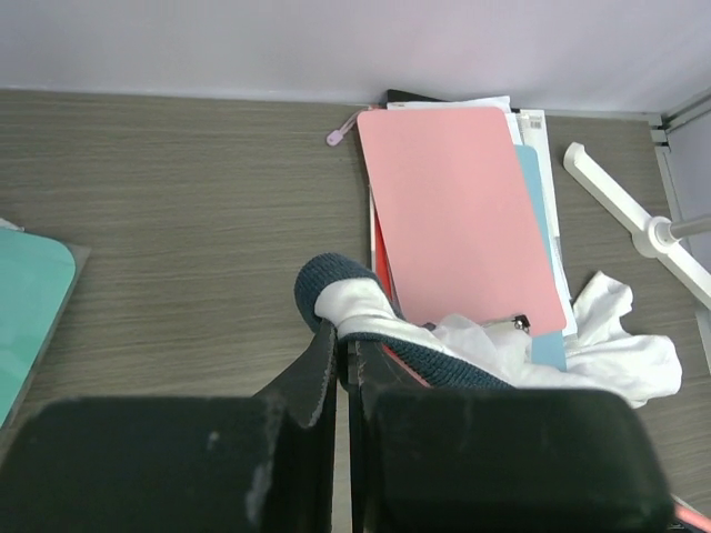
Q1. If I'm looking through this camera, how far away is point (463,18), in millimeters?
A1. 449 mm

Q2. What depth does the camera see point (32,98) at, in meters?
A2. 0.457 m

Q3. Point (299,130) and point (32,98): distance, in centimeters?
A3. 28.3 cm

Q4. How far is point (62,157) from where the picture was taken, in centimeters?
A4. 45.2 cm

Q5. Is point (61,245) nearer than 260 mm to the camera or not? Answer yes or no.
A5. no

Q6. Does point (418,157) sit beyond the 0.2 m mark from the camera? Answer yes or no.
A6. yes

